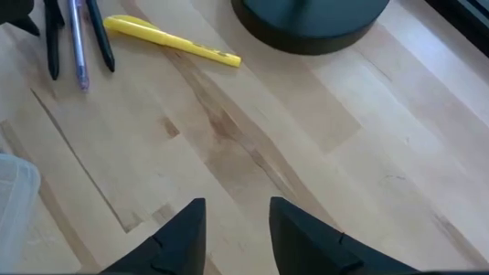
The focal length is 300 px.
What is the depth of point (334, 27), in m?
0.261
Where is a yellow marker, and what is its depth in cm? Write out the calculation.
Location: (127, 24)
Opposite edges: (105, 18), (240, 58)
Apparent size = sqrt((240 - 105)**2 + (58 - 18)**2) = 141 px
Real size ~ 13.6 cm
Depth = focal length * real size / apparent size = 300 * 13.6 / 141 = 28.9 cm
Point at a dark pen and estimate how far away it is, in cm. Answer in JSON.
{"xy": [111, 58], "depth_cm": 28.0}
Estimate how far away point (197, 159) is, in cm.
26.3
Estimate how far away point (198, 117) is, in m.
0.272
